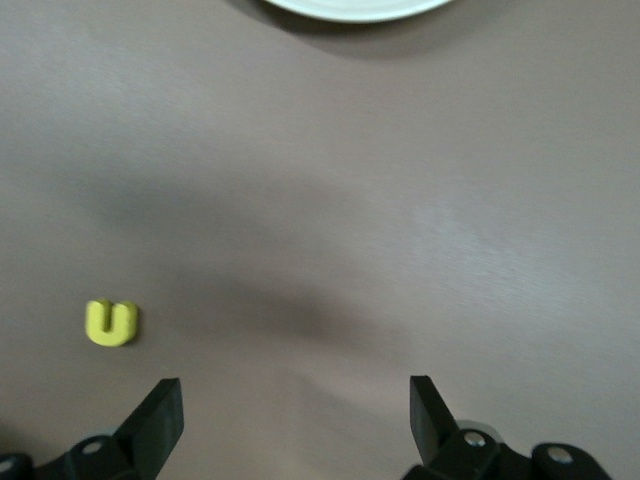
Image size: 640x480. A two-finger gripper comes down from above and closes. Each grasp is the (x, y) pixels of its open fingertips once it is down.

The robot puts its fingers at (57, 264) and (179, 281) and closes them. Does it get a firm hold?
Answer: No

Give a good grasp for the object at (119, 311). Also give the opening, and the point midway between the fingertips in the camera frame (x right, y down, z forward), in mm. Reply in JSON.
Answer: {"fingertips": [[75, 318], [153, 324]], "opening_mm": 45, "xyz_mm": [-116, 45, 215]}

